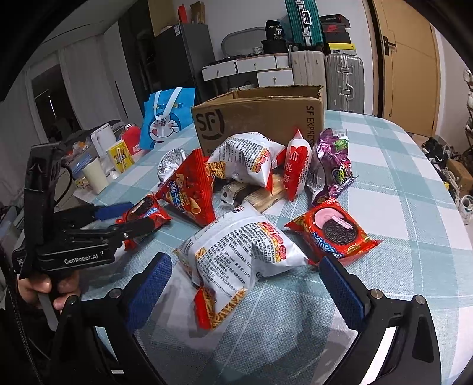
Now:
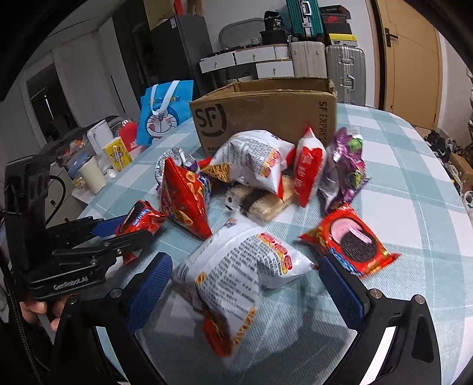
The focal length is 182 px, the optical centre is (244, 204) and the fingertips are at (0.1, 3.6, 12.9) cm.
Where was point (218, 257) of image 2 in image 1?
[219, 236]
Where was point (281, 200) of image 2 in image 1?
[271, 193]
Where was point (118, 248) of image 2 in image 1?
[125, 232]
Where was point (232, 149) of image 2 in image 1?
[228, 148]
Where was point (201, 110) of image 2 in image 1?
[201, 115]
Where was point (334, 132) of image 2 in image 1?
[320, 133]
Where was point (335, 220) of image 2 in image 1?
[319, 210]
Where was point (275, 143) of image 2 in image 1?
[267, 144]
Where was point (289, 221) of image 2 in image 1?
[278, 213]
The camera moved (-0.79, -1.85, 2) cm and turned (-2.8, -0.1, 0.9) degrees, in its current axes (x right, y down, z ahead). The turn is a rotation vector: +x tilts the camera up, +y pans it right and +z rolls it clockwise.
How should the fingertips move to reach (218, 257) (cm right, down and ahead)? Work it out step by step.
Same point in image 1: (219, 236)
Lens distortion: small
With the camera's turn undone = (219, 236) rotated by (2.8, 0.1, -0.9) degrees = (220, 227)
Shift in y = 227 - 257 = -30 px
Pixels from centre = 227 - 204 = 23 px
Depth = (focal length × move down - pixels from centre × move ahead) / shift = (182 × (-1.85) - 23 × 2) / (-30) = (-336.7 - 46) / (-30) = -382.7 / (-30) = 12.8 cm
Right of the camera = (x - centre x) × depth / focal length = (218 - 244) × 12.8 / 182 = -1.8 cm
Down from the camera = (y - centre y) × depth / focal length = (257 - 204) × 12.8 / 182 = 3.7 cm
Offset = (right, down, depth) - fingertips = (-1.8, 3.7, 12.8) - (0.1, 3.6, 12.9) = (-1.9, 0.1, -0.1) cm
Is that point where the fingertips would close? maybe
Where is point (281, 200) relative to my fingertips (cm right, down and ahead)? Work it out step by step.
Same point in image 1: (271, 193)
Lens distortion: small
With the camera's turn undone = (271, 193) rotated by (2.8, 0.1, -0.9) degrees = (271, 184)
Shift in y = 184 - 200 = -16 px
Pixels from centre = 184 - 204 = -20 px
Depth = (focal length × move down - pixels from centre × move ahead) / shift = (182 × (-1.85) - (-20) × 2) / (-16) = (-336.7 - (-40)) / (-16) = -296.7 / (-16) = 18.5 cm
Right of the camera = (x - centre x) × depth / focal length = (281 - 244) × 18.5 / 182 = 3.8 cm
Down from the camera = (y - centre y) × depth / focal length = (200 - 204) × 18.5 / 182 = -0.4 cm
Offset = (right, down, depth) - fingertips = (3.8, -0.4, 18.5) - (0.1, 3.6, 12.9) = (3.7, -4.0, 5.6) cm
Is that point where the fingertips would close? no
